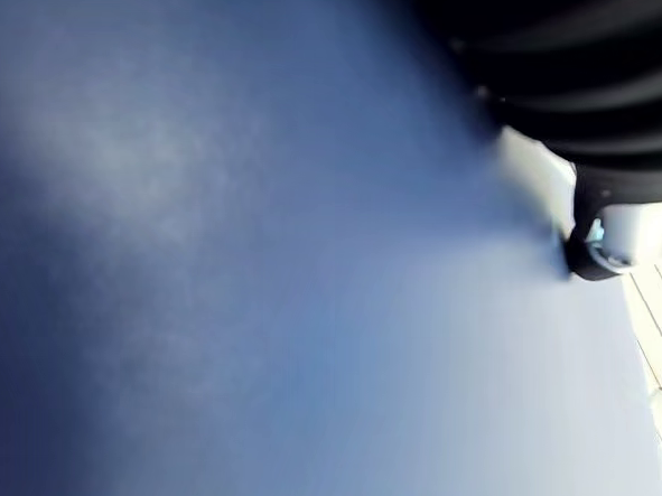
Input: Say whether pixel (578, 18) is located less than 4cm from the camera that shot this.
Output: no
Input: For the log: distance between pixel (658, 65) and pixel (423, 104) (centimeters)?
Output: approx. 7.6cm
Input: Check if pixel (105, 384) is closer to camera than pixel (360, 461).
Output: yes
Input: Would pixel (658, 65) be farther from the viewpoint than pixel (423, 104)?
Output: yes
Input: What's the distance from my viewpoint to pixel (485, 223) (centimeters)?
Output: approx. 7.4cm
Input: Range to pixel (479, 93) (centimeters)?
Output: approx. 7.4cm
